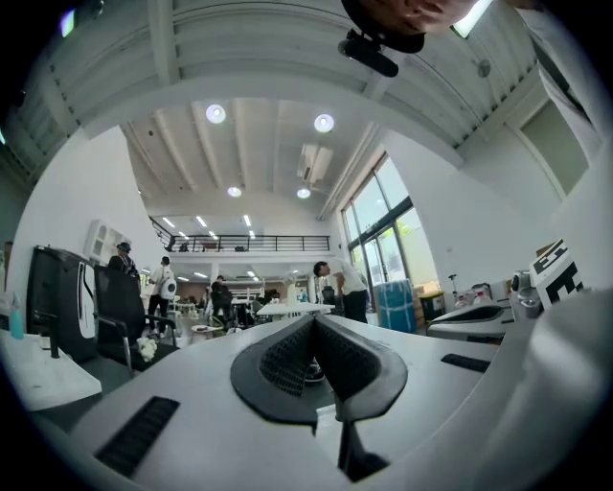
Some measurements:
Query: Of pixel (222, 191) and pixel (196, 163), which has the smaller depth? Format: JSON
Result: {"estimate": "pixel (196, 163)"}
Query: Of pixel (442, 284) and pixel (340, 226), which has the smaller depth? Format: JSON
Result: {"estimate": "pixel (442, 284)"}
Query: Of pixel (419, 173) and pixel (322, 110), which has the smaller depth? Format: JSON
Result: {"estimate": "pixel (419, 173)"}
Query: How far off is pixel (379, 134) from whoever took this picture? I need it in feet. Format: JSON
Result: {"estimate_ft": 11.1}
Query: dist pixel (222, 191) to pixel (379, 134)? I need it in feet. Format: JSON
Result: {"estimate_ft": 21.5}
Query: Compute the norm of the vector from pixel (419, 173) to pixel (340, 226). I need it in feet. Format: JSON
Result: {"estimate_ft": 12.7}
Query: Judging from the image, how far is pixel (322, 110) from pixel (196, 163)? I need it in feet. Format: JSON
Result: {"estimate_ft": 16.3}
